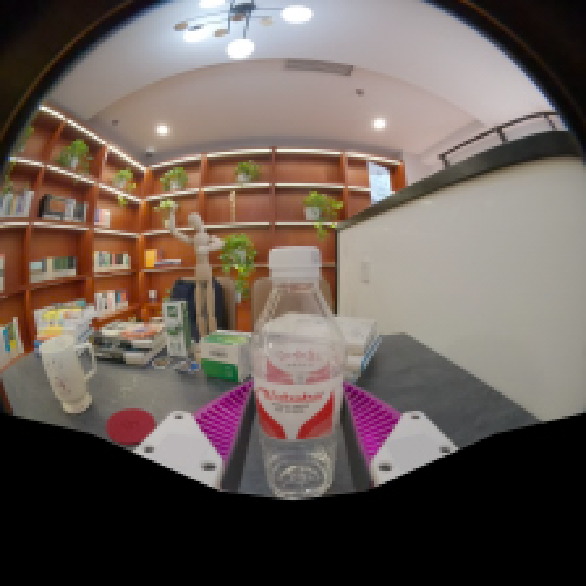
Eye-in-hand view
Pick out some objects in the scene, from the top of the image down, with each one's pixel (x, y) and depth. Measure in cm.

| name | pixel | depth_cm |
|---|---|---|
| green potted plant | [247, 171] | 211.6 |
| green potted plant | [173, 179] | 205.0 |
| green potted plant | [121, 179] | 164.0 |
| green potted plant | [166, 205] | 214.7 |
| green potted plant | [323, 210] | 222.6 |
| wooden mannequin figure | [202, 241] | 44.5 |
| green potted plant | [239, 252] | 215.8 |
| book | [150, 257] | 220.9 |
| chair | [228, 283] | 108.9 |
| chair | [260, 291] | 105.9 |
| green white box | [173, 312] | 46.2 |
| green white box | [226, 354] | 38.3 |
| red round coaster | [126, 427] | 20.7 |

